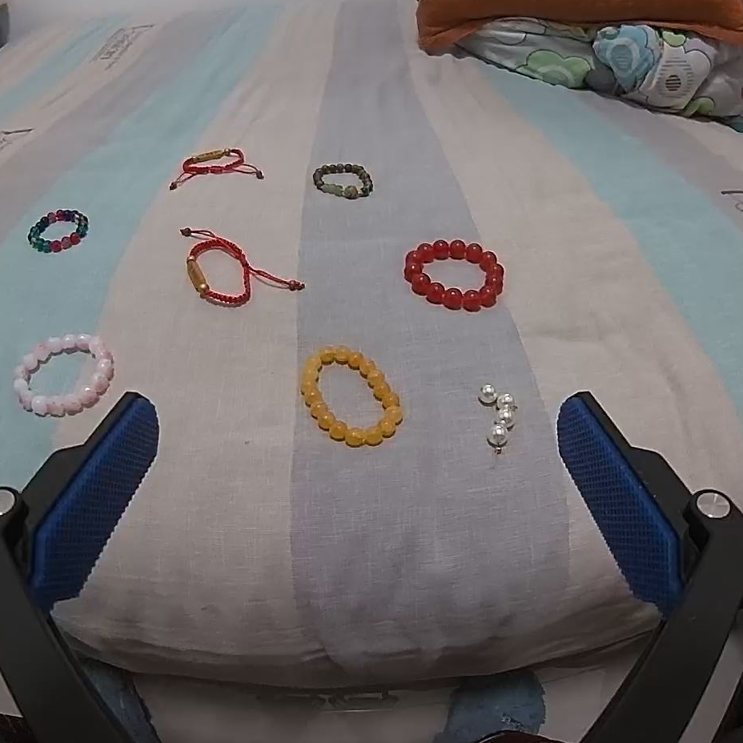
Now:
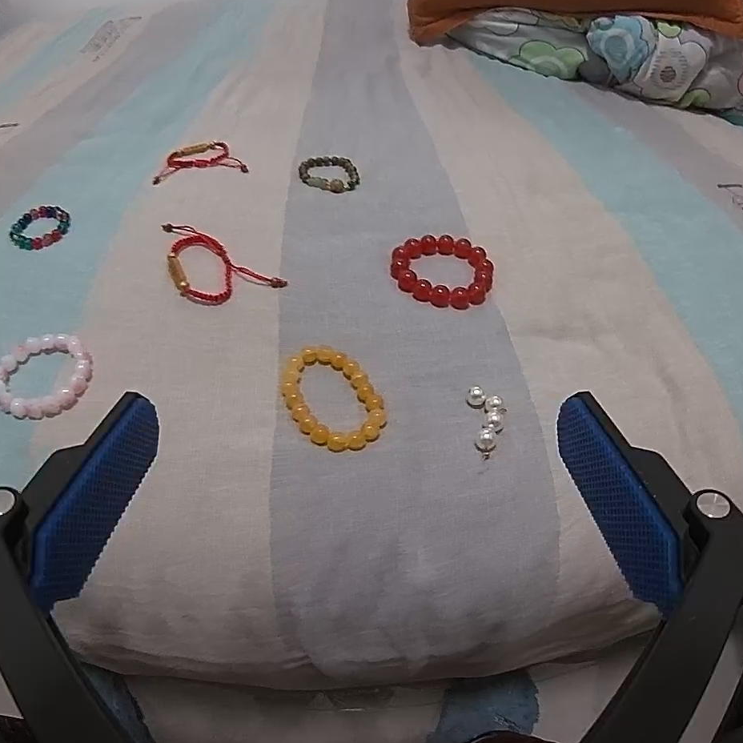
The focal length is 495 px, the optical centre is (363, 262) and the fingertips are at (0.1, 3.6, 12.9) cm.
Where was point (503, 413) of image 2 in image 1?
[514, 411]
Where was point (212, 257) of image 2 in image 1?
[231, 260]
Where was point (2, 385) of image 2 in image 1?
[24, 383]
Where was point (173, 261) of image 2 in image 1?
[192, 264]
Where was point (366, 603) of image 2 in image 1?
[383, 594]
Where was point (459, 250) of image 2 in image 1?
[471, 254]
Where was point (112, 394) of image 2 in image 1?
[115, 394]
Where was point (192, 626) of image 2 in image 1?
[213, 618]
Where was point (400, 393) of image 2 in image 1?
[416, 391]
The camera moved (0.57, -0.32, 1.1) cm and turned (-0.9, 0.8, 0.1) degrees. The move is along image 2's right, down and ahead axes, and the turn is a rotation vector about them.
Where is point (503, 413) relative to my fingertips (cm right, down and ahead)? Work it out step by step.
Match in image 1: (514, 411)
Lens distortion: too large to triangulate
Estimated depth: about 25.9 cm
Right of the camera: about 7.8 cm
Down from the camera: about 8.5 cm
From the fingertips = (right, down, depth) - fingertips = (7.8, 8.5, 25.9) - (0.1, 3.6, 12.9) = (7.7, 4.9, 13.0) cm
Between the fingers? no
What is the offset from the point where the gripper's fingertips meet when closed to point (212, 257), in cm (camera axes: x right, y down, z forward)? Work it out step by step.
Match in image 1: (231, 260)
Lens distortion: too large to triangulate
Estimated depth: about 35.9 cm
Right of the camera: about -11.4 cm
Down from the camera: about -0.3 cm
From the fingertips = (right, down, depth) - fingertips = (-11.4, -0.3, 35.9) - (0.1, 3.6, 12.9) = (-11.5, -3.9, 23.0) cm
Between the fingers? no
